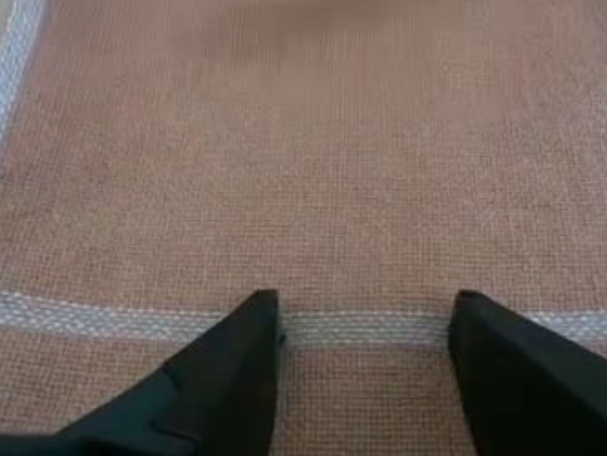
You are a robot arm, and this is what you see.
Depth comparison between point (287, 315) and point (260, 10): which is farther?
point (260, 10)

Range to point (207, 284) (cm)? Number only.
11.6

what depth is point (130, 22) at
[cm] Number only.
14.9

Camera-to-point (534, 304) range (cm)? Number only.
11.2

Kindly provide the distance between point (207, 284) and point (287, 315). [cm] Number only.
1.7

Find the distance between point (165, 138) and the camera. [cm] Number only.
13.3

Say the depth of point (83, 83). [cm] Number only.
14.1

